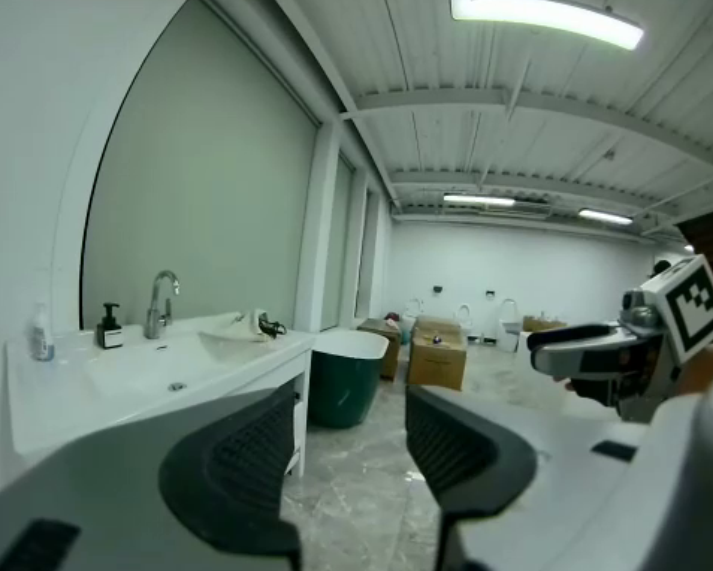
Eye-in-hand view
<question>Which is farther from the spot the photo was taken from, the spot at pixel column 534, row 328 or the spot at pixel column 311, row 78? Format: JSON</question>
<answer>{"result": "spot at pixel column 534, row 328"}</answer>
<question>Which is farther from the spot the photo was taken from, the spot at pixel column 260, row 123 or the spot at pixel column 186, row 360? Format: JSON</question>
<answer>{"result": "spot at pixel column 260, row 123"}</answer>
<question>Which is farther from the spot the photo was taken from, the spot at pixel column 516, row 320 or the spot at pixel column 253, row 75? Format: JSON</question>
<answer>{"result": "spot at pixel column 516, row 320"}</answer>
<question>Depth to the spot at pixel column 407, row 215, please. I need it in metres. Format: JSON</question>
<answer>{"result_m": 4.83}</answer>
